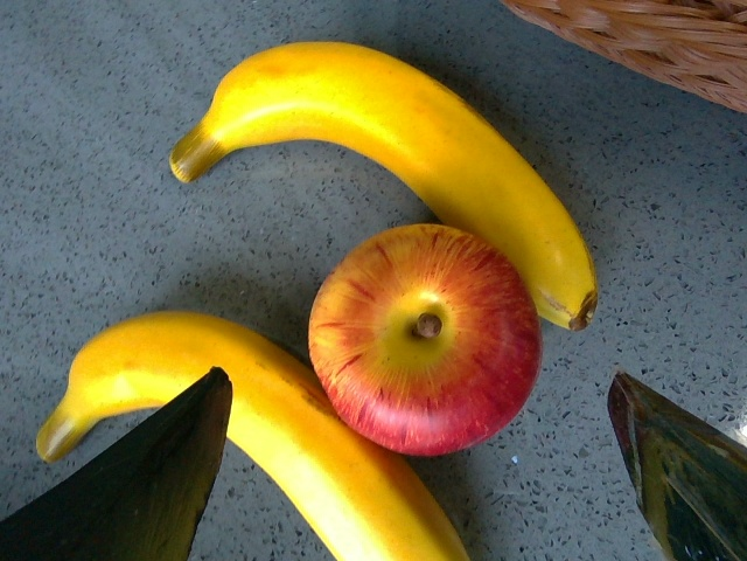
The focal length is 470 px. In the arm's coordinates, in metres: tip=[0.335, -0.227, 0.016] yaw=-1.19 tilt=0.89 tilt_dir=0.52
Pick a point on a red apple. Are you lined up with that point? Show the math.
Red apple: pixel (426, 338)
Spot straight below the gripper: (419, 401)
Offset right in the image ~ 0.002 m
Offset up in the image ~ 0.018 m
Image right, in the arm's axes = (cos(yaw), sin(yaw)) = (cos(-1.19), sin(-1.19)) = (0.372, -0.928)
Image up, in the arm's axes = (-sin(yaw), cos(yaw)) = (0.928, 0.372)
Move = offset right * image right + offset up * image up = 0.002 * (0.372, -0.928) + 0.018 * (0.928, 0.372) = (0.017, 0.005) m
Goal = tip + move = (0.335, -0.227) + (0.017, 0.005) = (0.352, -0.222) m
Distance to move = sqrt(0.017**2 + 0.005**2) = 0.018 m
Lined up (within 0.02 m)? 0.018 < 0.02, so yes
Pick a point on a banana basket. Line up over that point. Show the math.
Banana basket: pixel (689, 63)
Spot straight below the gripper: (419, 401)
Offset right in the image ~ 0.108 m
Offset up in the image ~ 0.133 m
Image right, in the arm's axes = (cos(yaw), sin(yaw)) = (cos(-1.19), sin(-1.19)) = (0.372, -0.928)
Image up, in the arm's axes = (-sin(yaw), cos(yaw)) = (0.928, 0.372)
Move = offset right * image right + offset up * image up = 0.108 * (0.372, -0.928) + 0.133 * (0.928, 0.372) = (0.164, -0.051) m
Goal = tip + move = (0.335, -0.227) + (0.164, -0.051) = (0.499, -0.278) m
Distance to move = sqrt(0.164**2 + (-0.051)**2) = 0.172 m
Lined up before moving (within 0.02 m)? 0.172 >= 0.02, so no
